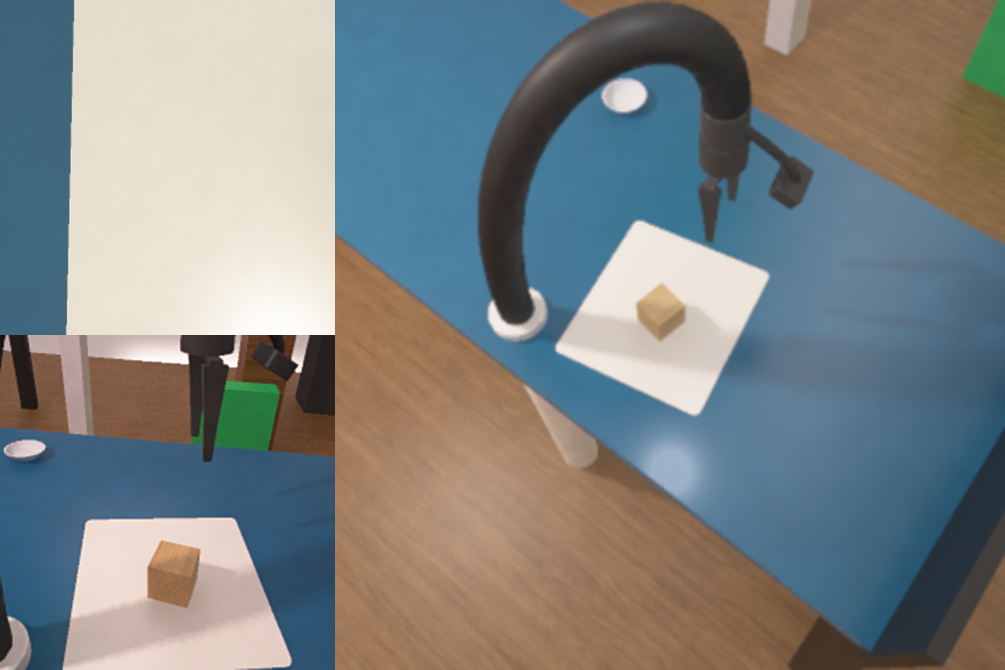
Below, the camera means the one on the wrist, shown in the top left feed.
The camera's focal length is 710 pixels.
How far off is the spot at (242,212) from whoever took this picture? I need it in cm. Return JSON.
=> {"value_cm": 29.0}
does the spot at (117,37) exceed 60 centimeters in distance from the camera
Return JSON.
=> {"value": false}
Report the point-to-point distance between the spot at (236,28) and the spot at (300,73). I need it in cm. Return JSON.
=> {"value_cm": 3.0}
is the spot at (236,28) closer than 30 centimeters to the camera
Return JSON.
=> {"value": true}
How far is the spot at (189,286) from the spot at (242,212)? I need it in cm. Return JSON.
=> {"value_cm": 4.2}
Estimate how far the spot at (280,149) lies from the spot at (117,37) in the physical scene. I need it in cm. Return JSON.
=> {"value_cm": 7.6}
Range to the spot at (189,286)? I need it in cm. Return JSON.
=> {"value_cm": 30.6}
